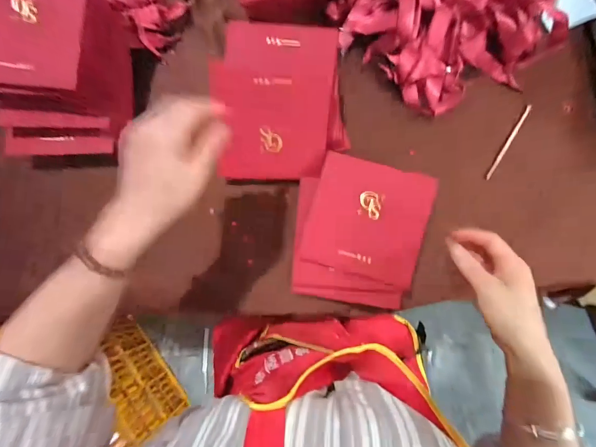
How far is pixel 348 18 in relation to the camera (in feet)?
1.40

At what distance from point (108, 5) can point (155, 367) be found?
0.84 m

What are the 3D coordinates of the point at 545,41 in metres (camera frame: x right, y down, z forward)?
(0.325, -0.239, 0.399)

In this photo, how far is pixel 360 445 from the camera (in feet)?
0.67

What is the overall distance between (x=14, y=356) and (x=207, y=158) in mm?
210

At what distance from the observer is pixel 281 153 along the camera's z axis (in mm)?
401

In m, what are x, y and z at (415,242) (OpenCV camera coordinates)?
(0.148, 0.024, 0.383)

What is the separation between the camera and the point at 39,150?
0.47m

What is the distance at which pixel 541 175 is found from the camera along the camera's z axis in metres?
0.60

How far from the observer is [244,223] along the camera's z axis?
1.446ft

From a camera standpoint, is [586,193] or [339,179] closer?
[339,179]

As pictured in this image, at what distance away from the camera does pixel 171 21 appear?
0.46 meters

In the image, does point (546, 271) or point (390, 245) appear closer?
point (390, 245)

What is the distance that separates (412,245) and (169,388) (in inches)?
32.02

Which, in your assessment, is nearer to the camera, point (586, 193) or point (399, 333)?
point (399, 333)

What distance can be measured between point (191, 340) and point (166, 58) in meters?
0.82

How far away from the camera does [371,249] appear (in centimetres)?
40.2

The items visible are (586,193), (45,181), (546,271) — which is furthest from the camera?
(546,271)

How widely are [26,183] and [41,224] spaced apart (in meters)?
0.07

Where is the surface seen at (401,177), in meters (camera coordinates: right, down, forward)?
(0.131, -0.058, 0.388)

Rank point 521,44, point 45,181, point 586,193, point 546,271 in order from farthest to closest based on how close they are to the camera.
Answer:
point 546,271 > point 586,193 > point 45,181 > point 521,44

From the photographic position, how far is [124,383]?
0.76 m

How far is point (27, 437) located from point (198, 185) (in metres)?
0.21
